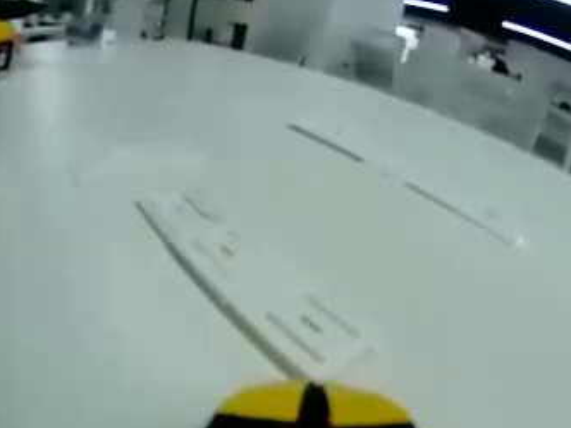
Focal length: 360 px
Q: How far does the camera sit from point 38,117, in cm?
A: Roughly 33.2 cm.
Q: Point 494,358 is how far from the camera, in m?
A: Roughly 0.145 m.
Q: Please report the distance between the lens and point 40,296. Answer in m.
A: Roughly 0.136 m.
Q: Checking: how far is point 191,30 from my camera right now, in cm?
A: Roughly 466.4 cm.
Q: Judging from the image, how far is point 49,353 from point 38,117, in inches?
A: Roughly 13.0 in.
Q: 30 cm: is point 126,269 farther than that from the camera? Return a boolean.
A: False
